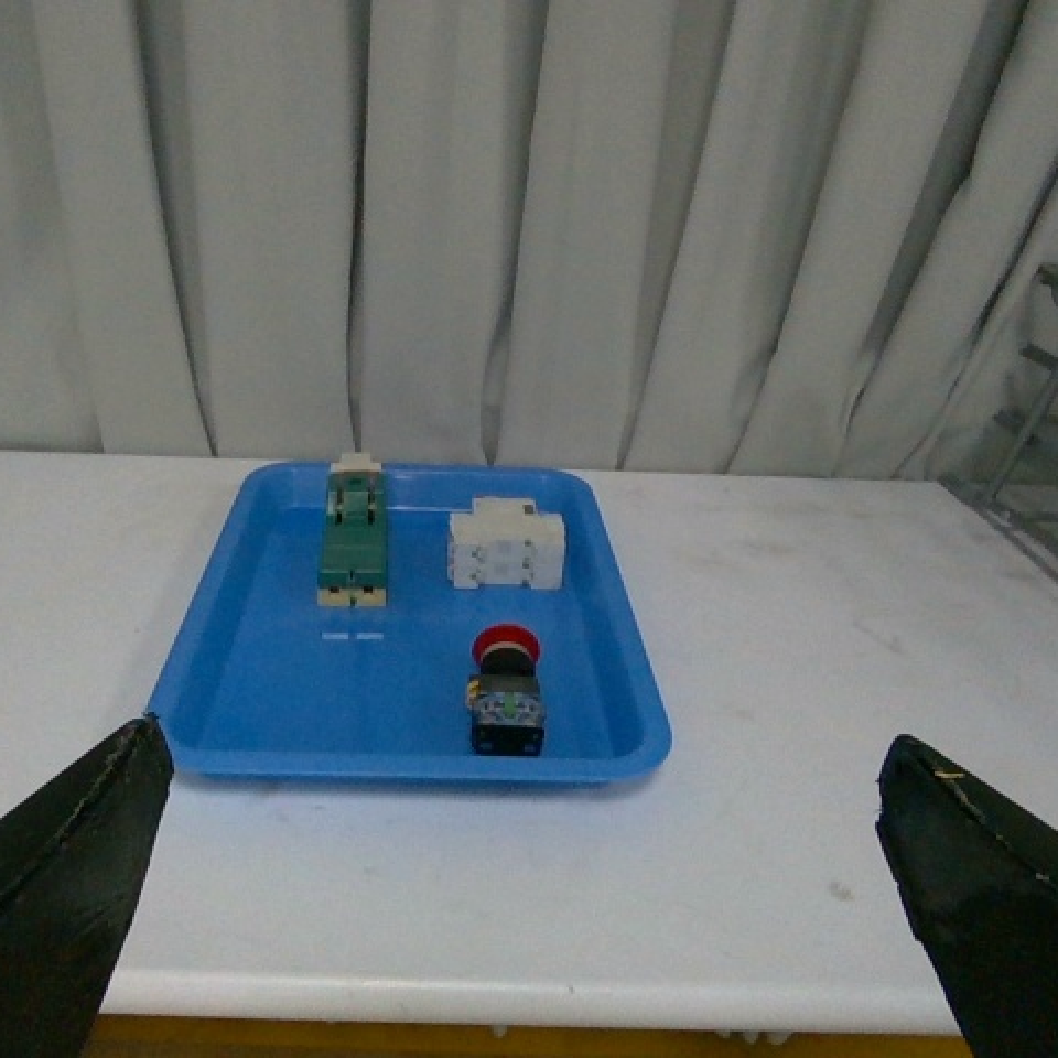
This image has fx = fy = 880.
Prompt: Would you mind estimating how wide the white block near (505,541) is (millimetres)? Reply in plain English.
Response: To grasp the white block near (505,541), the gripper must open about 75 mm.

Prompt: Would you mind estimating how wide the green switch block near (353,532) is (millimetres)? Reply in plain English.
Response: To grasp the green switch block near (353,532), the gripper must open about 41 mm.

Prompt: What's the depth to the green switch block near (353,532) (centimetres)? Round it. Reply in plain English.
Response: Relative to the camera, the green switch block near (353,532) sits at a depth of 58 cm.

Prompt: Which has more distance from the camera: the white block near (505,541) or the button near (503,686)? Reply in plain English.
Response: Between the button near (503,686) and the white block near (505,541), the more distant from the lens is the white block.

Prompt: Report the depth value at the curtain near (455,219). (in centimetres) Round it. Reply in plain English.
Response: The camera is separated from the curtain near (455,219) by 62 cm.

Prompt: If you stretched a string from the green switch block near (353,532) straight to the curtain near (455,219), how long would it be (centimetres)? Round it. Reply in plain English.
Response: The distance of the green switch block near (353,532) from the curtain near (455,219) is about 24 cm.

